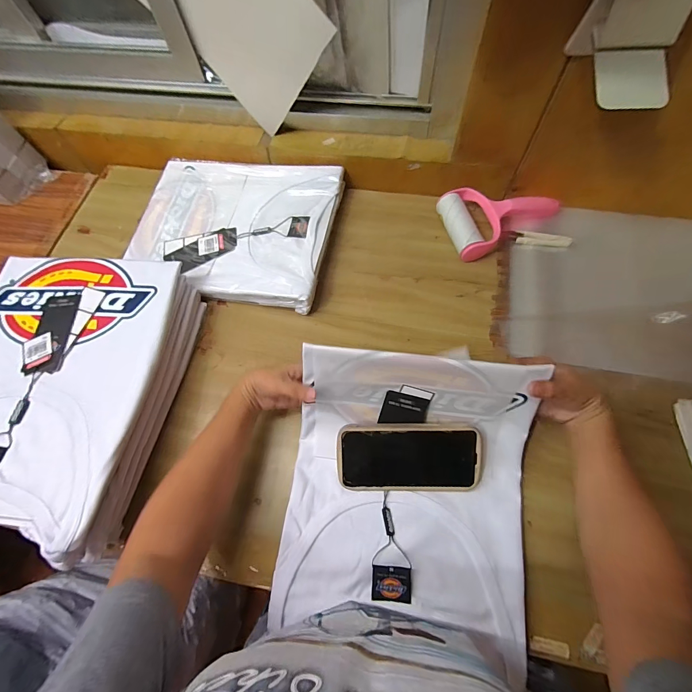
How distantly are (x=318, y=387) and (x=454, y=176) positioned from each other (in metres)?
0.42

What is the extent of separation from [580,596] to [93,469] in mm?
522

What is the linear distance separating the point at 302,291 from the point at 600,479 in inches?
15.73

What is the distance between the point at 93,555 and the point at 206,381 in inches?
8.64

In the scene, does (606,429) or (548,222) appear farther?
(548,222)

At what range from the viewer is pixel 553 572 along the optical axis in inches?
14.41

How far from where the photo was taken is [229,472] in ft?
1.22

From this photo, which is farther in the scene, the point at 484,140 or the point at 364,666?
the point at 484,140

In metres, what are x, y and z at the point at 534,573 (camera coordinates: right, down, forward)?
(0.206, 0.248, 0.372)

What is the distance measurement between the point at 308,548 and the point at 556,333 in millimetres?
423

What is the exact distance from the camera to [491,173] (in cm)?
54.5

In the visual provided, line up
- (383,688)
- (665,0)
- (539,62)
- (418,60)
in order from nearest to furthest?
(383,688) < (665,0) < (539,62) < (418,60)

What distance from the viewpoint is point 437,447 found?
0.54 m

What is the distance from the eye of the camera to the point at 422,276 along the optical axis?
1.767ft

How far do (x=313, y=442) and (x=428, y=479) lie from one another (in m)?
0.22

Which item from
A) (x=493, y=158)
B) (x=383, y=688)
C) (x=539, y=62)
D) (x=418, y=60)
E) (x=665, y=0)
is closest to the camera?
(x=383, y=688)

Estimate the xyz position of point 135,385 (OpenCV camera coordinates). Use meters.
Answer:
(-0.249, 0.046, 0.403)

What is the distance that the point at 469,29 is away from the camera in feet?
1.40

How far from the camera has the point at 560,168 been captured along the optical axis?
518 mm

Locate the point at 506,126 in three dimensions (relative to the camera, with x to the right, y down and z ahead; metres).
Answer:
(0.226, -0.308, 0.480)

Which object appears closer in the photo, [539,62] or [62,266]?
[539,62]

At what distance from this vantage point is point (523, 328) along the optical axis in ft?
1.58

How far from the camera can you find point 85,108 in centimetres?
61.6
